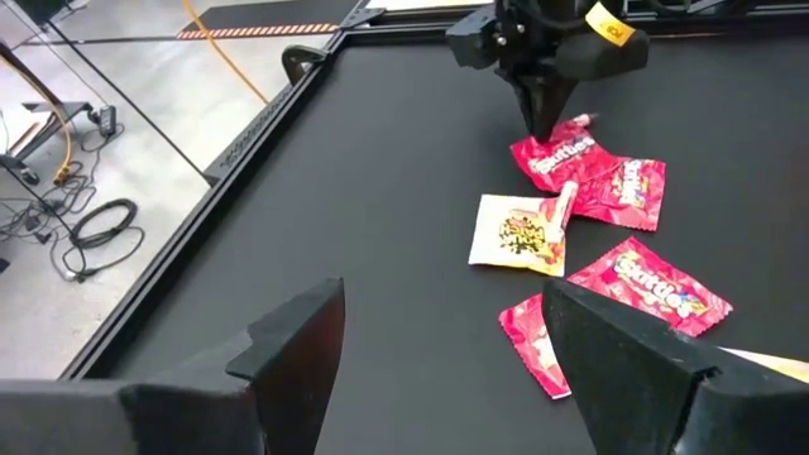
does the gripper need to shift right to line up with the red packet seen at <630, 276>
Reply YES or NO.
YES.
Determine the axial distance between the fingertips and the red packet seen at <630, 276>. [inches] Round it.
Something like 7 in.
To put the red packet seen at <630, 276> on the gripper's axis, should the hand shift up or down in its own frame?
Move the gripper down.
